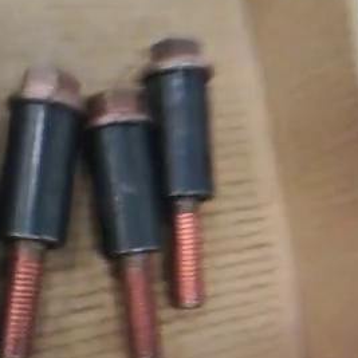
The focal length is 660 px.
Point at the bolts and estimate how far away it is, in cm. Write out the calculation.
Pixel: (45, 157)
Opposite edges: (0, 211), (69, 218)
Apparent size = sqrt((69 - 0)^2 + (218 - 211)^2) = 69 px
True size ≈ 2.0 cm
Distance from the camera = focal length * true size / apparent size = 660 * 2.0 / 69 = 19.1 cm
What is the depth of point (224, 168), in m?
0.226
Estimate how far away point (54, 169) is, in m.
0.190
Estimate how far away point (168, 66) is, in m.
0.202
